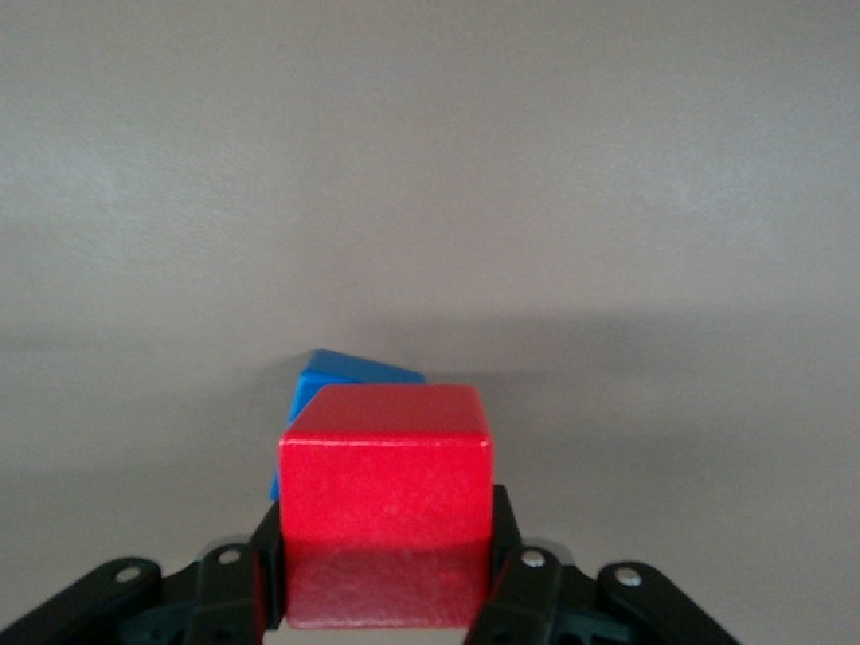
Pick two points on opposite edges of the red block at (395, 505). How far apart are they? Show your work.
Real size ≈ 5.1 cm
Opposite edges: (281, 505), (491, 505)
Apparent size = 491 − 281 = 210 px
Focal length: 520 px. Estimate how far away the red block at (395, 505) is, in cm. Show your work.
Depth = focal length × real size / apparent size = 520 × 5.1 / 210 = 12.6 cm
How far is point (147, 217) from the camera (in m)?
0.209
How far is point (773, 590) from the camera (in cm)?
26.0
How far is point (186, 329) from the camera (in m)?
0.215
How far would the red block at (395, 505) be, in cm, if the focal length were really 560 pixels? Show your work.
Depth = focal length × real size / apparent size = 560 × 5.1 / 210 = 13.6 cm
